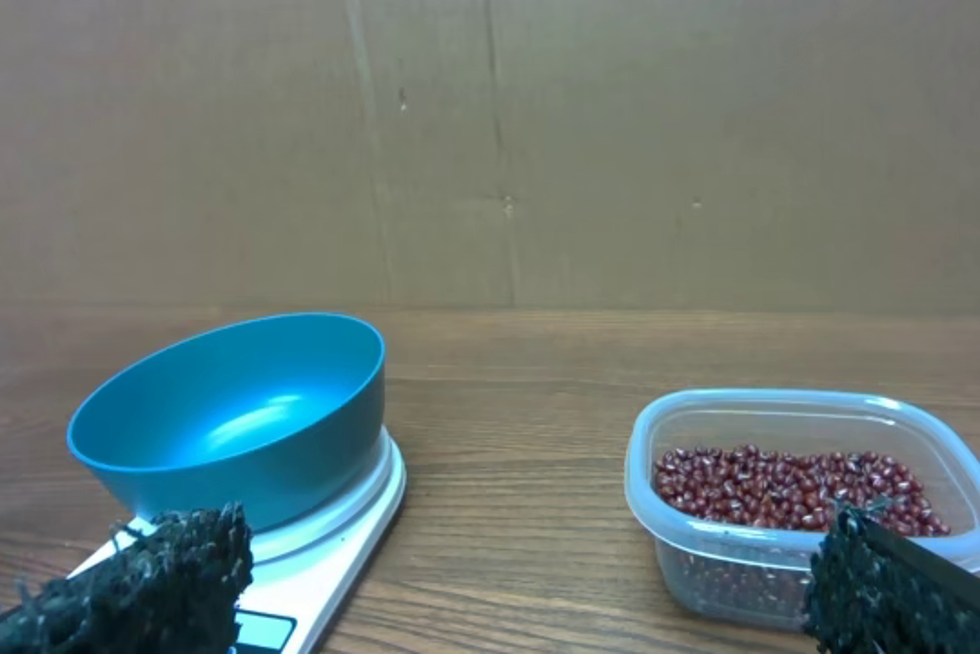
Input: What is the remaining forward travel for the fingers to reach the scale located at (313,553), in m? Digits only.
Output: 0.162
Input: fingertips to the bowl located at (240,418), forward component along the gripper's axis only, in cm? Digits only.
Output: 26.2
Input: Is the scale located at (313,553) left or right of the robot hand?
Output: left
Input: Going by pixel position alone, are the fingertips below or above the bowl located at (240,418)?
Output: below
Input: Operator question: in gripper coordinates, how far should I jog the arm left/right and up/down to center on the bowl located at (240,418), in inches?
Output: left 8.1, then down 6.0
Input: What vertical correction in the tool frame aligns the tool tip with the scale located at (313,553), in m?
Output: down 0.170
